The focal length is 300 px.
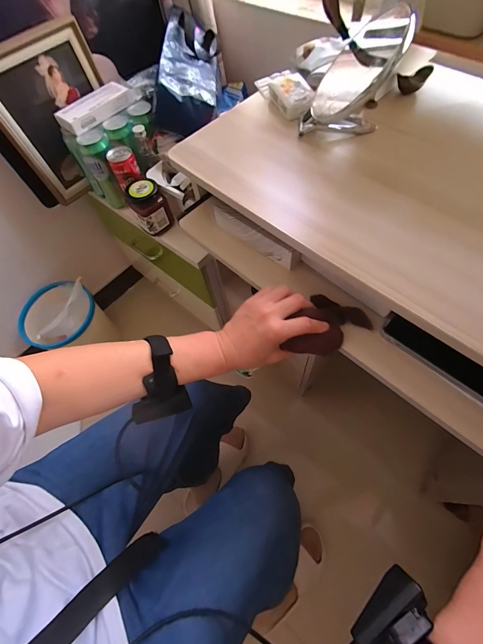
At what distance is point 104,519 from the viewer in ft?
1.411

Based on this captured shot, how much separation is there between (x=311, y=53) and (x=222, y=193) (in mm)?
347

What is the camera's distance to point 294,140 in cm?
48.2

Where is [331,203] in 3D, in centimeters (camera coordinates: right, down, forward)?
(12.4, -16.2, 41.1)

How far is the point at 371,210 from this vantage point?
15.59 inches

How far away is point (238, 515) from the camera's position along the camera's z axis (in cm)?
45.4

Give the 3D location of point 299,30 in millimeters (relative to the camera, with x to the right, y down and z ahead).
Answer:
(140, -696, 722)

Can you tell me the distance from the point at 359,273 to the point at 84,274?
3.221 ft

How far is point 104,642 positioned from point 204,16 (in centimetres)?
121.2

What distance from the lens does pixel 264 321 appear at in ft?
1.169

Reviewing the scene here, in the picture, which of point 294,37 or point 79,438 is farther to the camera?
point 294,37

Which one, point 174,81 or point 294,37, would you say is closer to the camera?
point 174,81

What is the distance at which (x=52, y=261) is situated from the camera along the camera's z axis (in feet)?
3.090

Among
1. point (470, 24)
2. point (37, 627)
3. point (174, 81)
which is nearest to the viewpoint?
point (37, 627)

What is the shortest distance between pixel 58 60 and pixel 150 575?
99.4 centimetres

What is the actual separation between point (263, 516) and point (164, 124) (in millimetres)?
826

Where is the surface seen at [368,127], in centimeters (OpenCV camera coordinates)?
(20.0, -30.6, 47.3)

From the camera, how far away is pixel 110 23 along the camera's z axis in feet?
3.316

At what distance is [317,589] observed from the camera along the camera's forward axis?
2.366ft

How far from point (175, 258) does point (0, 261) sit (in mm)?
479

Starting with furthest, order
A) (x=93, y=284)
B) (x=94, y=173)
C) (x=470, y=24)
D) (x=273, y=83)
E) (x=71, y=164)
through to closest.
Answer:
(x=93, y=284) > (x=71, y=164) > (x=94, y=173) > (x=273, y=83) > (x=470, y=24)

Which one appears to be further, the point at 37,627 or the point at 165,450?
the point at 165,450

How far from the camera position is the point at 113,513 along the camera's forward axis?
43.9 centimetres
